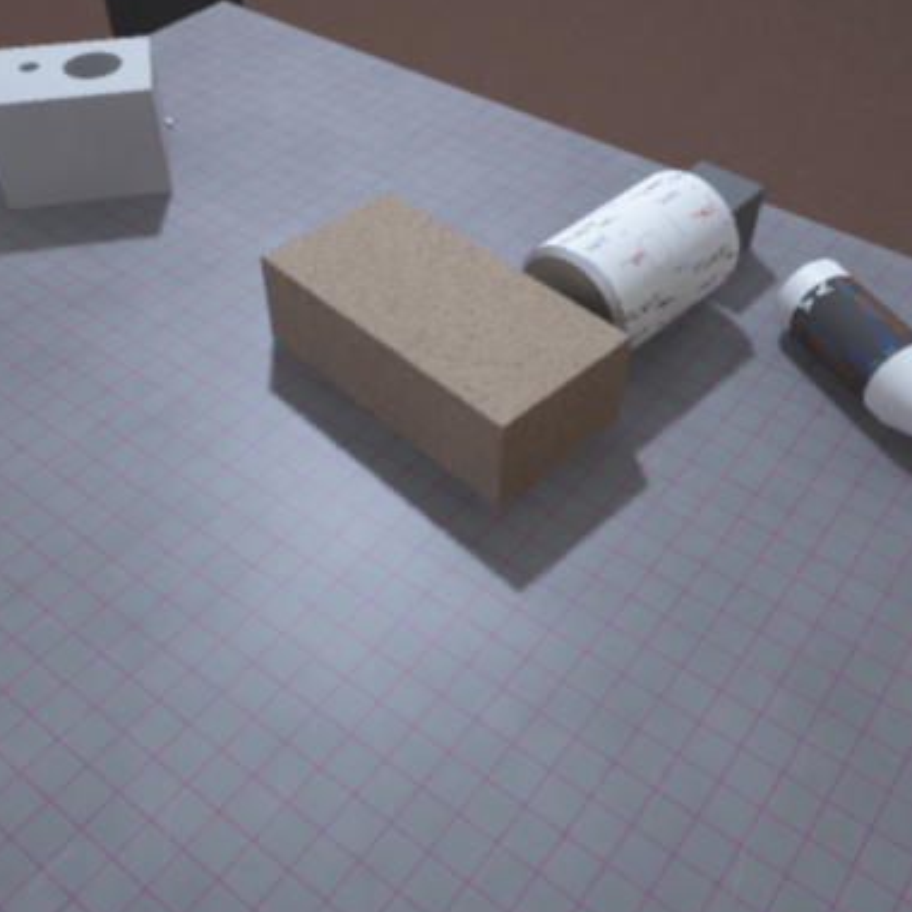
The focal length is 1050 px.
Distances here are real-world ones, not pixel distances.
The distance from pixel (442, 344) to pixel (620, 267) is 10.2 cm.
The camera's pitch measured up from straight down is 43°.
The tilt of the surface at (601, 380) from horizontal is 90°.
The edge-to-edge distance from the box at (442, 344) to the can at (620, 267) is 0.9 cm.
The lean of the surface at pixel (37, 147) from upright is 0°.
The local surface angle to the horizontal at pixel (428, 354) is 1°.
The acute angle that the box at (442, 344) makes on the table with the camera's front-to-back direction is 45°.
